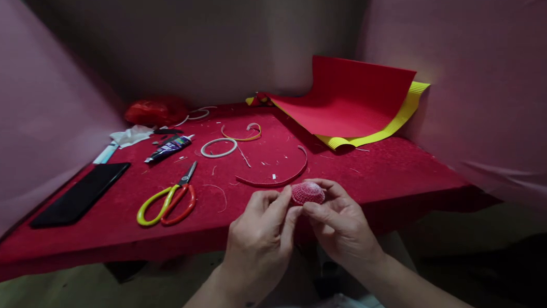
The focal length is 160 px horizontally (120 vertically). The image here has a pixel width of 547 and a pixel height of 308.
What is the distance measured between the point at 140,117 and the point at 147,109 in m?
0.039

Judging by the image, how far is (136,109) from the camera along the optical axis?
0.471 m

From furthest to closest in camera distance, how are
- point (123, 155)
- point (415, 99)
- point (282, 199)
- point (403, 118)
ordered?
point (123, 155)
point (403, 118)
point (415, 99)
point (282, 199)

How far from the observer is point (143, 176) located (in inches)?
14.85

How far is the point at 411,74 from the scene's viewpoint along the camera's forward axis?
28.5 cm

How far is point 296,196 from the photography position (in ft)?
0.656

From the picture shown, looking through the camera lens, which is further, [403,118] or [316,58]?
[316,58]

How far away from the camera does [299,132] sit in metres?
0.439

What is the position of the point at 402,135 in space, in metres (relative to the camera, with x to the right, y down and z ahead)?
(0.308, -0.059, 0.367)

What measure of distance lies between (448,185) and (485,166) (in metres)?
0.064

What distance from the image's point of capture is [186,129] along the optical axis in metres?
0.511

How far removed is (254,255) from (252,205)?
0.180 ft

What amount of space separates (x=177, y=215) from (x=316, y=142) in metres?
0.327

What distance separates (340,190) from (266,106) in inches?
19.11

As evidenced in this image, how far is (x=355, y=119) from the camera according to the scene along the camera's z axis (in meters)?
0.438

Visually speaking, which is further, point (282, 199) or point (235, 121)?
point (235, 121)

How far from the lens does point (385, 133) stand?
14.77 inches

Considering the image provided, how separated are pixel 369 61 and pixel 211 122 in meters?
0.518

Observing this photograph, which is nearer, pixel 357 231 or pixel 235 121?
pixel 357 231

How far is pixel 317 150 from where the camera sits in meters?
0.372

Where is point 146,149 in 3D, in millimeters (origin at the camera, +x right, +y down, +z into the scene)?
(-334, -19, 459)

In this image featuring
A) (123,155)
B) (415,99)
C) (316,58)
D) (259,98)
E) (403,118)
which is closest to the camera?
(415,99)

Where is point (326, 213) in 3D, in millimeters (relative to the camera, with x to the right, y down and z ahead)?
(58, 86, 183)
